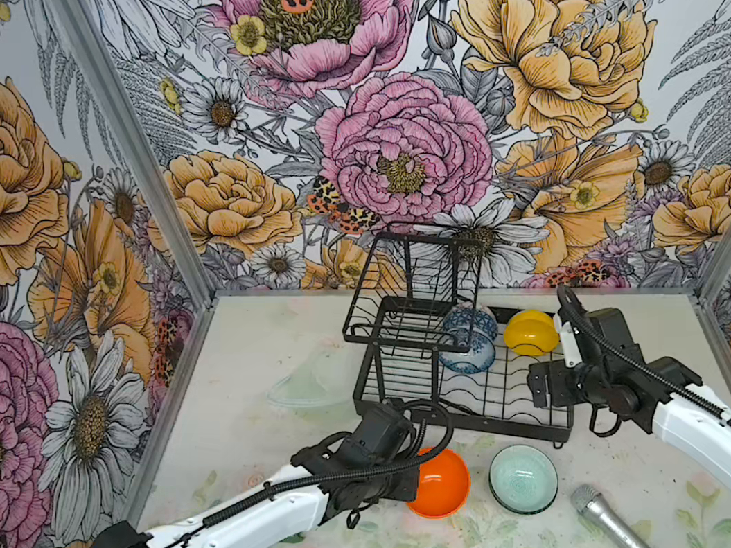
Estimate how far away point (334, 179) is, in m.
1.055
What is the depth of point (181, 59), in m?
0.877
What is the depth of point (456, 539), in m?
0.875
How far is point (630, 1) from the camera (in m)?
0.825
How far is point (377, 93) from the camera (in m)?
0.924
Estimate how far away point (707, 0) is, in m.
0.822
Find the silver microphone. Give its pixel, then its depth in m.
(587, 497), 0.879 m
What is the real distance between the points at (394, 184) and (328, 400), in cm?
45.5
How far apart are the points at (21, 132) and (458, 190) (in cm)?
70.7
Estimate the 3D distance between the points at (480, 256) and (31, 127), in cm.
82.7
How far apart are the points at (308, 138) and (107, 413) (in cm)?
60.7
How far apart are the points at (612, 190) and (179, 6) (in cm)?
82.9
